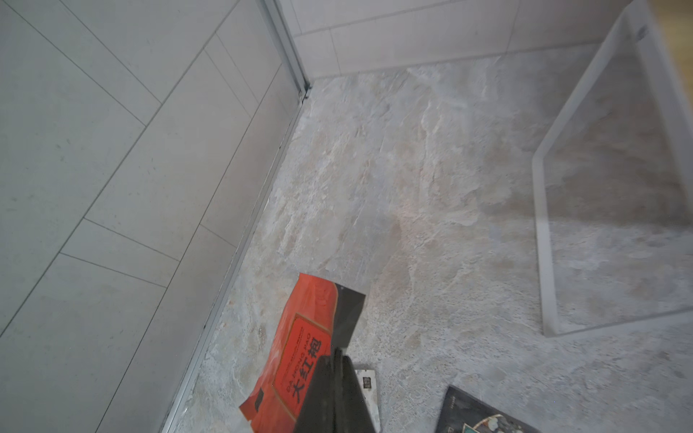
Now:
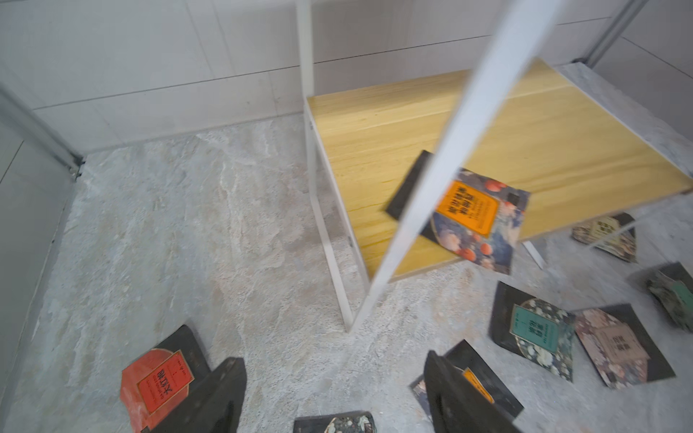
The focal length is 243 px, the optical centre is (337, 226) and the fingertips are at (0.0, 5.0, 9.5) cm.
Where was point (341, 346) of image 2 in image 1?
[529, 345]
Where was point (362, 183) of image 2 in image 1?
out of view
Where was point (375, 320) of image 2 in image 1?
[595, 342]
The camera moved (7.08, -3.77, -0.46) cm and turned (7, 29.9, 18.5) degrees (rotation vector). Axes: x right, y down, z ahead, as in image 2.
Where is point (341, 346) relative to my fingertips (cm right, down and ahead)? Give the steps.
In image 1: (529, 345)
Lens distortion: small
Without the rotation = (529, 345) rotated by (-7, -29.9, -18.5) degrees = (403, 312)
Disparity in x = 403 - 341 = 62 px
Pixels from centre = 403 - 337 = 66 px
Depth = (focal length * move right - pixels from centre * move ahead) / disparity = (243 * 7.08 - 66 * (-0.46)) / 62 = (1720.44 - (-30.36)) / 62 = 1750.8 / 62 = 28.2 cm
Right of the camera ~ 0.5 cm
Down from the camera ~ 12.9 cm
Offset = (right, down, depth) - fingertips = (0.5, 12.9, 28.2) - (0.0, 5.0, 9.5) = (0.5, 7.9, 18.7) cm
Between the fingers? no
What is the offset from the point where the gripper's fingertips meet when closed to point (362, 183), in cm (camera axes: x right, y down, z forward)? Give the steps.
In image 1: out of view, so can't triangulate
Estimated depth ~ 19.5 cm
Right of the camera ~ 2.0 cm
Down from the camera ~ -3.3 cm
Offset = (right, down, depth) - fingertips = (2.0, -3.3, 19.5) - (0.0, 5.0, 9.5) = (2.0, -8.3, 10.0) cm
Between the fingers? no
